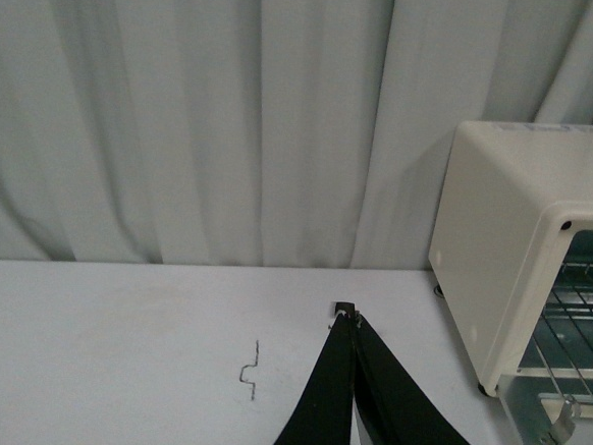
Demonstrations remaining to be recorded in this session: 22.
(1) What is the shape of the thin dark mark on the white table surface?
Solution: The mark is an irregular, wavy line.
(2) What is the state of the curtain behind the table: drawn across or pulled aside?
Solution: Drawn across
(3) Give me the depth of the spot at pixel [168, 62]. In cm, please.
Solution: 38.5
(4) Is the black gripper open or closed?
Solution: Closed, or nearly so
(5) How far is the oven at [508, 236] away from the spot at pixel [121, 238] in cm?
Solution: 42.7
(6) Compute the depth of the oven at [508, 236] in camera coordinates. In cm, please.
Solution: 29.6
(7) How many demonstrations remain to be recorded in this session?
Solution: There are 22 demonstrations remaining to be recorded.
(8) More than 51 cm between the camera and the spot at pixel [524, 58]?
Solution: No.
